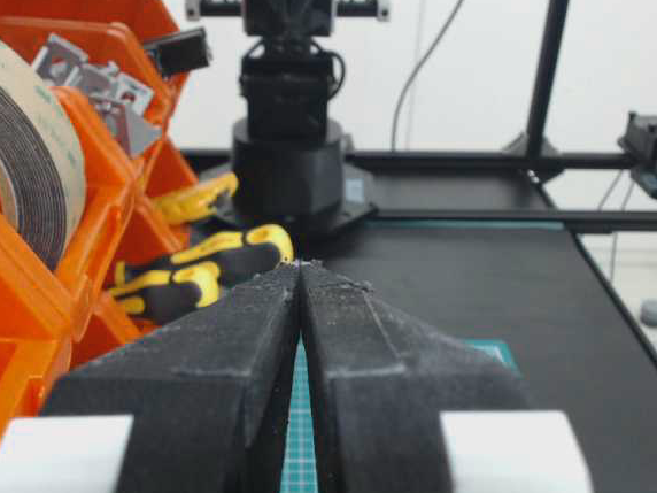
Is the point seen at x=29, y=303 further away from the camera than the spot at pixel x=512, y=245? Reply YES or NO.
NO
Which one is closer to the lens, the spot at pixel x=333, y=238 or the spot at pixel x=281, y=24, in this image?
The spot at pixel x=281, y=24
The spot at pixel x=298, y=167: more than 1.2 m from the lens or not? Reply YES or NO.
NO
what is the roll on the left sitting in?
an orange bin
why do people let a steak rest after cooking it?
resting helps the meat hold on to its juices when you cut it.
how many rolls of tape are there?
there's one roll of tape.
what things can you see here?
orange bins, a roll of tape, yellow and black handles, metal brackets, a black robot arm base, a dark table, a green mat
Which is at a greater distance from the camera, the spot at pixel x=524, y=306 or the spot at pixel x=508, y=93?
The spot at pixel x=508, y=93
